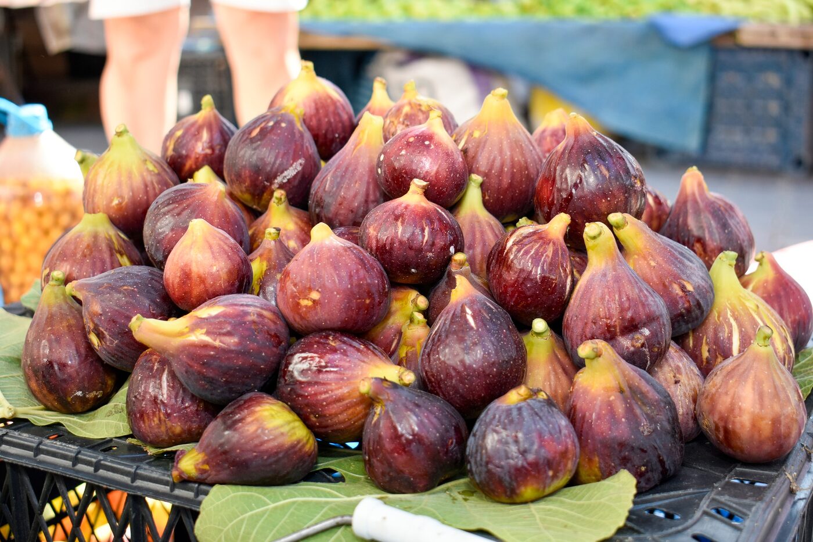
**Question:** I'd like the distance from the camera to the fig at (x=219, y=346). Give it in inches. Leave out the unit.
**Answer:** 21.9

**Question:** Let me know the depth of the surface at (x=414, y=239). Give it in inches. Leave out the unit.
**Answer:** 23.3

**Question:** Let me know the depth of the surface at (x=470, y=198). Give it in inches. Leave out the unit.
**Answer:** 24.5

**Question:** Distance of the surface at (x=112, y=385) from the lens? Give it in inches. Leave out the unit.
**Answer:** 24.4

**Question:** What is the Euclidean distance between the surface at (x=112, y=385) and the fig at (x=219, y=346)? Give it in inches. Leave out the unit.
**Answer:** 3.7

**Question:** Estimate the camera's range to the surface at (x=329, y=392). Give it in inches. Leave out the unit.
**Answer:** 22.1

